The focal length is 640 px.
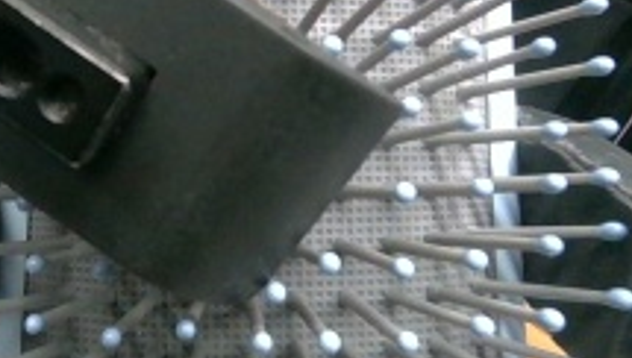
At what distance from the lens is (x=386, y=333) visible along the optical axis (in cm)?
8.1

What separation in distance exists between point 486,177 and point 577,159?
1.1 centimetres

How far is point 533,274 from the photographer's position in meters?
0.090

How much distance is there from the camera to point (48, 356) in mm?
75

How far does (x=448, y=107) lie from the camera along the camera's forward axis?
9.0cm

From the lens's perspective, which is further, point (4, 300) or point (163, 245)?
point (4, 300)

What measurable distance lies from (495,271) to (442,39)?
0.102 feet

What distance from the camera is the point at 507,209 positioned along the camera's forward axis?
9.0cm

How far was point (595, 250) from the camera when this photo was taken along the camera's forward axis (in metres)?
0.082

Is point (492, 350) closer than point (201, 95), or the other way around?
point (201, 95)

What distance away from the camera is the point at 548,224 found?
0.090 m

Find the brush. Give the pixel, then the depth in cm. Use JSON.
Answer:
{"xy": [401, 215], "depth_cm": 8.6}

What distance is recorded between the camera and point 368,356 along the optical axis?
0.086 metres

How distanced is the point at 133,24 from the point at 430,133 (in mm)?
46

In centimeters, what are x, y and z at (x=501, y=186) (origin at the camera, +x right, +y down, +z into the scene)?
(2.2, 0.1, 8.3)

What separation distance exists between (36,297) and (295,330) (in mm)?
32

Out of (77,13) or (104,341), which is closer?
(77,13)

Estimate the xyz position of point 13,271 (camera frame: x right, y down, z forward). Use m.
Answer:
(-0.037, 0.012, 0.075)
